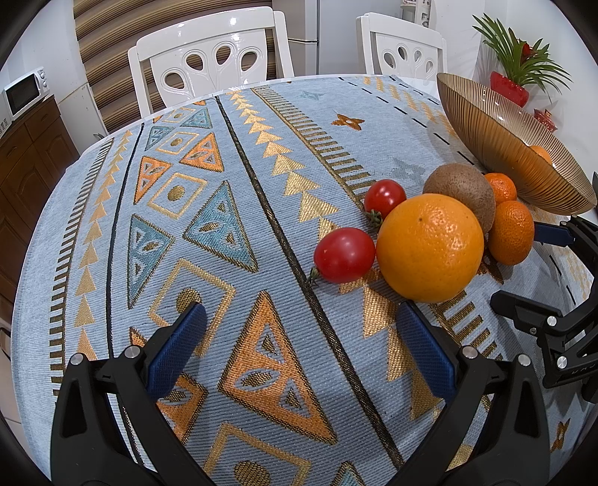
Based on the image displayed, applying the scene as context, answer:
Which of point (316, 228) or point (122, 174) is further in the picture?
point (122, 174)

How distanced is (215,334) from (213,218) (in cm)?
8.0

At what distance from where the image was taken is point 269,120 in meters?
0.24

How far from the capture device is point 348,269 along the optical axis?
108 millimetres

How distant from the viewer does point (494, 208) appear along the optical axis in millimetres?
107

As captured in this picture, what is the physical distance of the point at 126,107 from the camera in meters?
1.03

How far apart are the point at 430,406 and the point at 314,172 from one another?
0.18m

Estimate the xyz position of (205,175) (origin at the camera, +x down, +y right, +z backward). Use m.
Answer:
(-0.056, -0.080, -0.183)

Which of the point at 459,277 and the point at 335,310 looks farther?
the point at 335,310

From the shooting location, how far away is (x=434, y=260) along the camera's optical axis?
0.277 feet

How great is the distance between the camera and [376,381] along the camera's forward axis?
92 millimetres

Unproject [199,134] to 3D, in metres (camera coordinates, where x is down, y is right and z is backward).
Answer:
(-0.124, -0.116, -0.231)

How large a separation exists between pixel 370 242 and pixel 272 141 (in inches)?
5.94

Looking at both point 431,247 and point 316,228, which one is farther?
point 316,228

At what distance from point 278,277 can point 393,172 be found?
0.13 meters

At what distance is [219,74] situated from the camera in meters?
0.40

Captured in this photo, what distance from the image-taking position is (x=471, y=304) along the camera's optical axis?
11.1cm

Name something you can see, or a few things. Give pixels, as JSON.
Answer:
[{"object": "brown striped blind", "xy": [108, 45]}]
